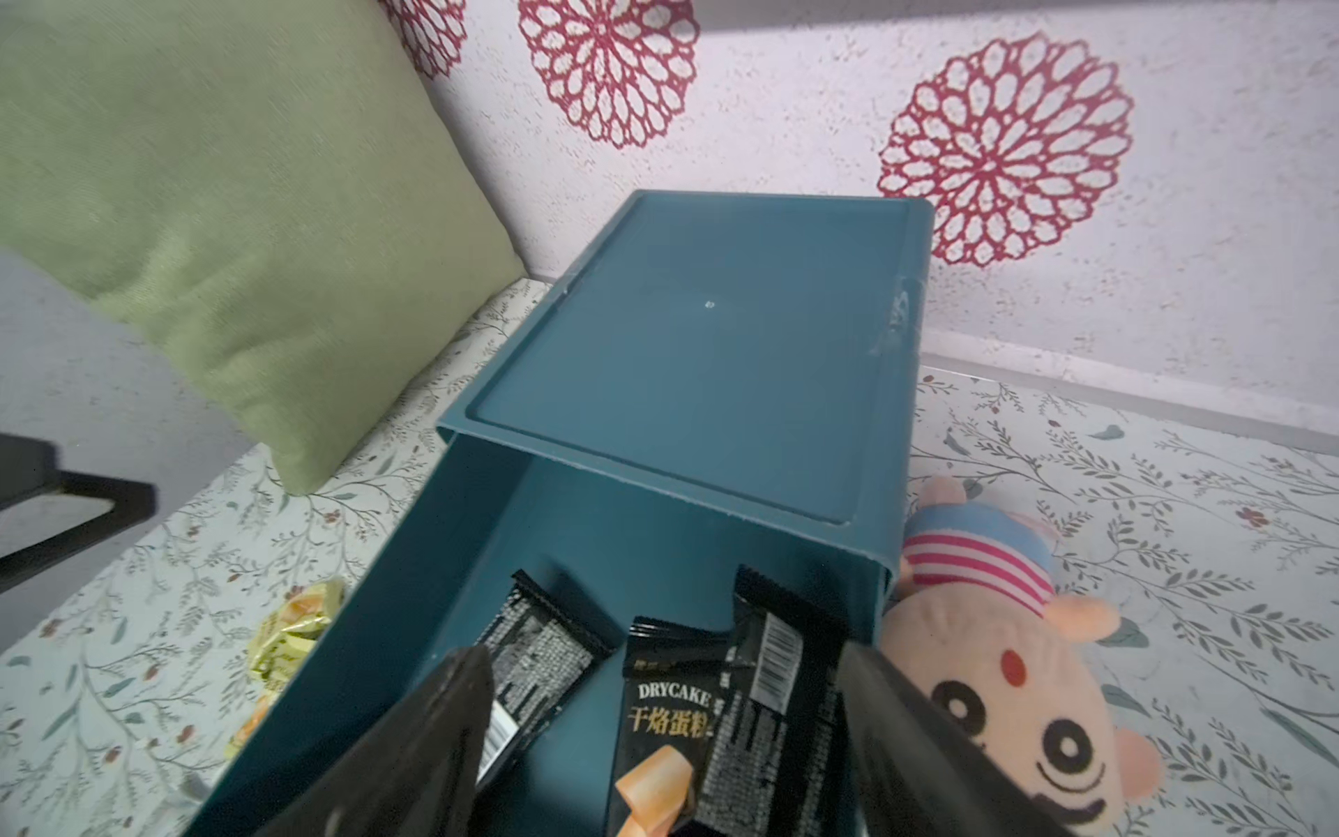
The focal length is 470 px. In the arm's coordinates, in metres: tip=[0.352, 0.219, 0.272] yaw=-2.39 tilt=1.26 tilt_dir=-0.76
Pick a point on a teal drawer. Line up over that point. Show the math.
Teal drawer: pixel (697, 347)
Going straight down, the gripper lands at: (710, 764)
Gap right in the image ≈ 0.008 m (as if seen from straight overhead; perspective puts the point's pixel left of the landing spot)
Gap up in the image ≈ 0.143 m
Image right, in the arm's axes = (cos(yaw), sin(yaw)) = (cos(-2.39), sin(-2.39)) = (-0.731, -0.683)
Image up, in the arm's axes = (-sin(yaw), cos(yaw)) = (0.683, -0.731)
Move = gap right × image right + gap up × image up = 0.008 × (-0.731, -0.683) + 0.143 × (0.683, -0.731) = (0.092, -0.110) m
Target = tip + move = (0.352, 0.219) + (0.092, -0.110) = (0.444, 0.109) m
Distance to move = √(0.092² + (-0.110)²) = 0.143 m
Lined up already (within 0.02 m)? 0.143 ≥ 0.02, so no
